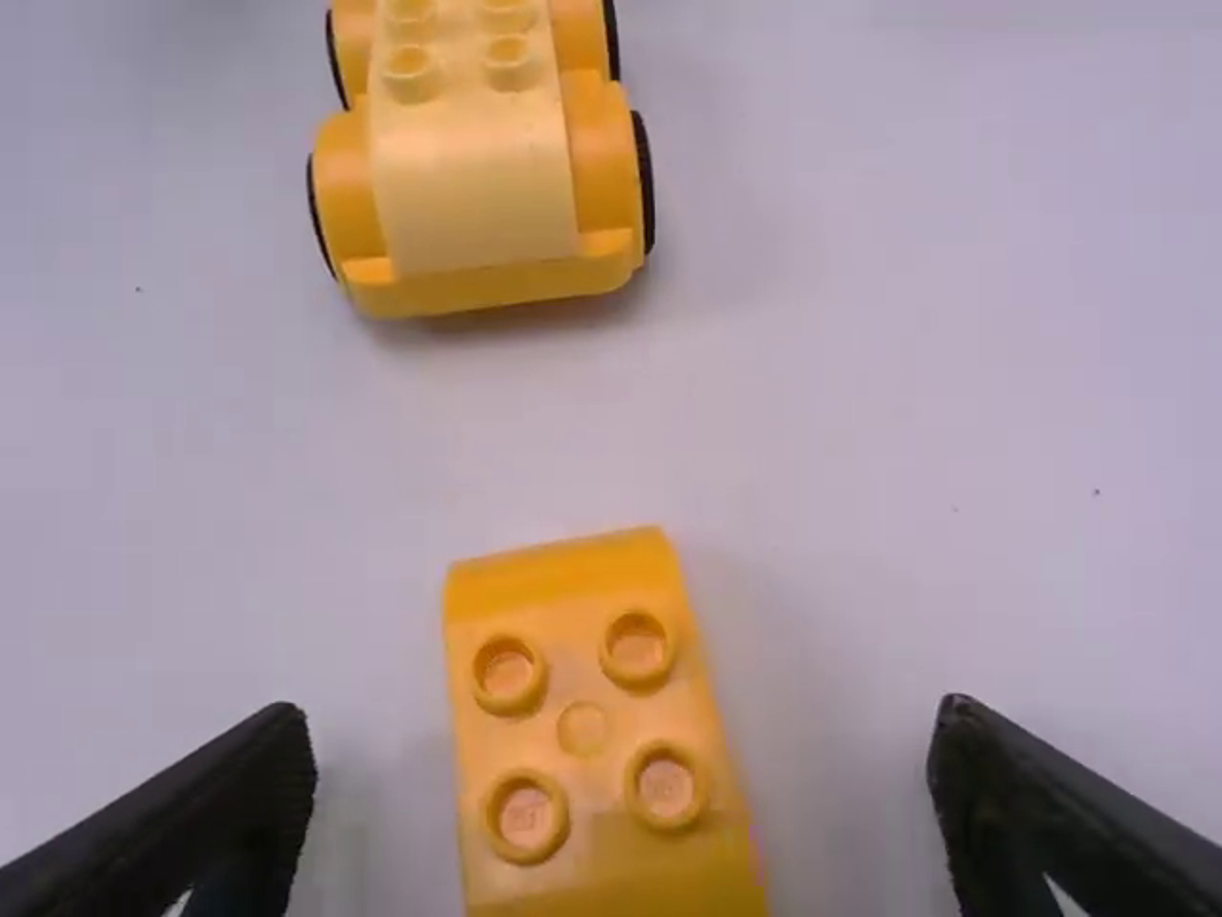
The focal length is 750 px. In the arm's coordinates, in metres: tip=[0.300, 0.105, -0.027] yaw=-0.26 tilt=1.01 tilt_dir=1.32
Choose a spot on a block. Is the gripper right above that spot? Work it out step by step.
Block: at (596, 734)
Spot straight below the gripper: (618, 741)
Offset right in the picture ~ -0.003 m
Offset up in the picture ~ -0.002 m
Picture right, in the arm's axes = (cos(yaw), sin(yaw)) = (cos(-0.26), sin(-0.26)) = (0.966, -0.257)
Picture up, in the arm's axes = (-sin(yaw), cos(yaw)) = (0.257, 0.966)
Move = offset right * picture right + offset up * picture up = -0.003 * (0.966, -0.257) + (-0.002) * (0.257, 0.966) = (-0.003, -0.001) m
Goal = tip + move = (0.300, 0.105) + (-0.003, -0.001) = (0.297, 0.104) m
Distance to move = sqrt((-0.003)**2 + (-0.001)**2) = 0.003 m
Lined up (within 0.02 m)? 0.003 < 0.02, so yes
